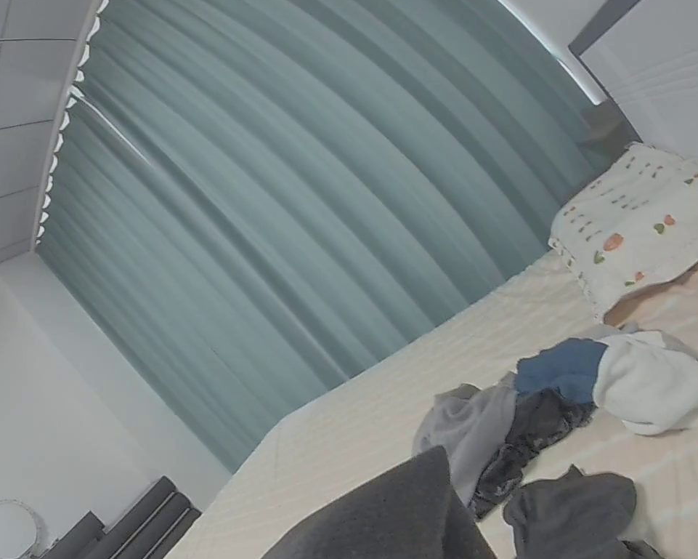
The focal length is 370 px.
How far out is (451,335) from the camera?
1.304m

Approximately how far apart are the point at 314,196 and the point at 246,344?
1.032 meters

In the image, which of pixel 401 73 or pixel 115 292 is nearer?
pixel 401 73

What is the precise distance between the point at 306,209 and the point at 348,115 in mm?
474

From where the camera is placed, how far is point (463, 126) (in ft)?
5.081

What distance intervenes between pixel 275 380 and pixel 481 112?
1811 millimetres

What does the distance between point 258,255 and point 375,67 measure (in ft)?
3.533

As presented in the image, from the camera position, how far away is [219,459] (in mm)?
2807

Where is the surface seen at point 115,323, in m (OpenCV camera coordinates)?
(-1.891, 0.293, 2.690)

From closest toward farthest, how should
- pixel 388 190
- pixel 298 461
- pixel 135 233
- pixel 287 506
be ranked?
pixel 287 506 < pixel 298 461 < pixel 388 190 < pixel 135 233

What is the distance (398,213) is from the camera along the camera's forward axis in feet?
5.714

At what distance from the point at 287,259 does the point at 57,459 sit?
7.912ft

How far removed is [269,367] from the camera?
228.3cm

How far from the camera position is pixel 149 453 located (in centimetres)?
245.5

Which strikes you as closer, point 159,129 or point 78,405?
point 159,129

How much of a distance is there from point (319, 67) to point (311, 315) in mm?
1206

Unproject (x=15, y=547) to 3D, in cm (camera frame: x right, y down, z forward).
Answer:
(-232.1, 182.2, 150.4)

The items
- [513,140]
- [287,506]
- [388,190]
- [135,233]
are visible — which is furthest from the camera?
[135,233]

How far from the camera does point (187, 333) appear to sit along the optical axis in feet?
8.012

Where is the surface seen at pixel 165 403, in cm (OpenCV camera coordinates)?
(-153.9, 101.8, 279.8)

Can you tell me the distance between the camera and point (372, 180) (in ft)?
5.673

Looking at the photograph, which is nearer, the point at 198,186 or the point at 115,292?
the point at 198,186

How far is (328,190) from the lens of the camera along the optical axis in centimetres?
180.5
